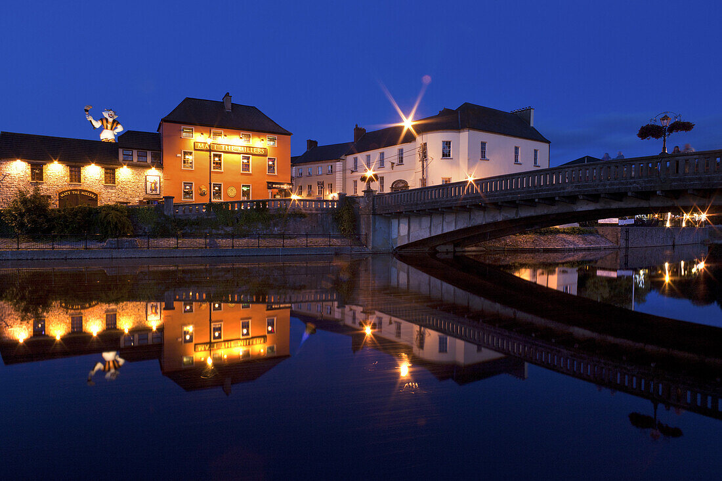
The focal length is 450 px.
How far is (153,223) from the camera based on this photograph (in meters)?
33.2

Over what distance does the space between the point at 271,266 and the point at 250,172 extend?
30.1 metres

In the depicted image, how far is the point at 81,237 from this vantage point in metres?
29.4

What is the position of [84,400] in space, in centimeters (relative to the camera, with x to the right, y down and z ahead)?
(-291, 169, 470)

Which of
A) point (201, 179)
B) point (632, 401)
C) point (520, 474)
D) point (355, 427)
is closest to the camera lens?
point (520, 474)

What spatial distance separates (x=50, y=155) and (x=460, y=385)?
47.7 metres

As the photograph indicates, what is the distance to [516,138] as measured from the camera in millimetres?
48250

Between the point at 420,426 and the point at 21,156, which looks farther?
the point at 21,156

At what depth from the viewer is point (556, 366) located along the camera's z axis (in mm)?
6090

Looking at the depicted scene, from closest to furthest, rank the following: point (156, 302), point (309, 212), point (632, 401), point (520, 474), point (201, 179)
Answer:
point (520, 474)
point (632, 401)
point (156, 302)
point (309, 212)
point (201, 179)

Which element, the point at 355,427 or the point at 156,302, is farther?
the point at 156,302

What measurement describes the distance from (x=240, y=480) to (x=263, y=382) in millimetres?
2044

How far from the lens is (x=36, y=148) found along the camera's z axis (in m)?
41.3

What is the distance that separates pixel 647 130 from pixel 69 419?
19.1m

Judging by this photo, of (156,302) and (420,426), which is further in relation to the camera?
(156,302)

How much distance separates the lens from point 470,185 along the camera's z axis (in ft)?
80.6

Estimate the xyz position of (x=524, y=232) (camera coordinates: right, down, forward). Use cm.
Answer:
(1497, -72, 4069)

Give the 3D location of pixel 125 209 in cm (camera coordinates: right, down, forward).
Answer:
(-1713, -229, 3241)

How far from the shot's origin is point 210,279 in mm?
15281

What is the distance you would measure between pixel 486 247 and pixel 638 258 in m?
11.6

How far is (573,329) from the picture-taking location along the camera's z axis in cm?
831

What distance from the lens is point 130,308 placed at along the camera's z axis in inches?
386

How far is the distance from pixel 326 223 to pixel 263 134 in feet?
64.0
